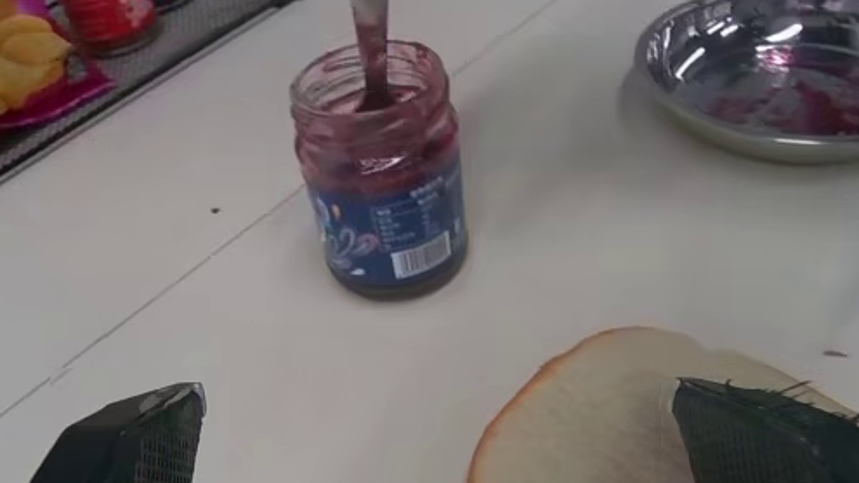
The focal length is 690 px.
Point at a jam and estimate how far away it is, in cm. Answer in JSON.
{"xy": [380, 167], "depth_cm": 22.3}
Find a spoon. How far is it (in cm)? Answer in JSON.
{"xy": [368, 19], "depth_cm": 20.8}
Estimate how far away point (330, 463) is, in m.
0.227
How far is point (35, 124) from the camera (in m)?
0.410
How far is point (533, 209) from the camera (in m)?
0.294
